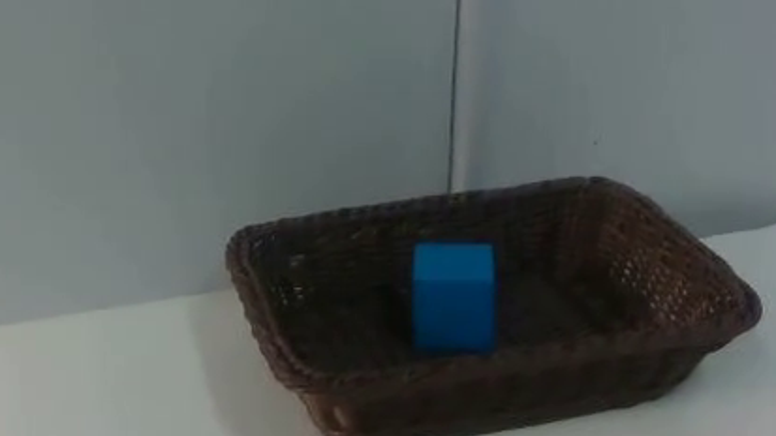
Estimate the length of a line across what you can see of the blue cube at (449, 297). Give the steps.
True size ≈ 5.1 cm
Edges: (412, 297), (496, 297)
Size in the image = 496 - 412 = 84 px
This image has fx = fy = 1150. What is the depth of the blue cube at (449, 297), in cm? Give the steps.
Depth = focal length * true size / size in the image = 1150 * 5.1 / 84 = 69.8 cm
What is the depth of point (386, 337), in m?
0.75
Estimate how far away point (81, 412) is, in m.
0.72
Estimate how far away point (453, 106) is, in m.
0.80
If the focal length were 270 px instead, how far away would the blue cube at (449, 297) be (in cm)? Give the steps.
Depth = focal length * true size / size in the image = 270 * 5.1 / 84 = 16.4 cm
